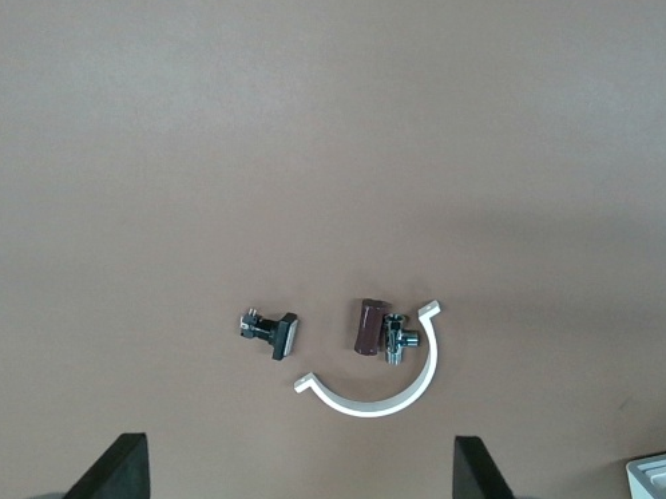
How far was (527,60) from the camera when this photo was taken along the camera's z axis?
548 millimetres

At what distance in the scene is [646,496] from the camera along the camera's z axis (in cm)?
58.6

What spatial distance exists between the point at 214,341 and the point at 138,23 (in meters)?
0.37

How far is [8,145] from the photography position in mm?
592

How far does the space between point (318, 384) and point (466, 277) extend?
21.6 centimetres

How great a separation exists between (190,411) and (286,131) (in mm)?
368

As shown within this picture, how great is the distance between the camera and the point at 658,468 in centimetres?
61.7

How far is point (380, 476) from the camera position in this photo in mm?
659

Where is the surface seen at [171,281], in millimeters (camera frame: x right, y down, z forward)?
(-192, 39, 618)

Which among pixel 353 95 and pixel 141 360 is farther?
pixel 141 360

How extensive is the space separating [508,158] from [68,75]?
492mm

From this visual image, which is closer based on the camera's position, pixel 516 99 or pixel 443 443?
pixel 516 99

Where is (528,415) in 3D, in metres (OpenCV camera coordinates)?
(0.243, 0.206, 0.632)

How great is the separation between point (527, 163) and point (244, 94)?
1.046 feet

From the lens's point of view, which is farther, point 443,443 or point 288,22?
point 443,443

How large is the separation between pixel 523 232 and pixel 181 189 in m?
0.39

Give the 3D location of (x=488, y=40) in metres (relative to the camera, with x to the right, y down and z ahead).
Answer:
(0.162, -0.217, 0.546)

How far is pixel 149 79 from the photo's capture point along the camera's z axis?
1.873 feet

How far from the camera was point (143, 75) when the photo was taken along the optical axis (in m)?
0.57

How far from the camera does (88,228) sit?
1.997 ft

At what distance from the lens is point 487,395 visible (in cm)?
62.9
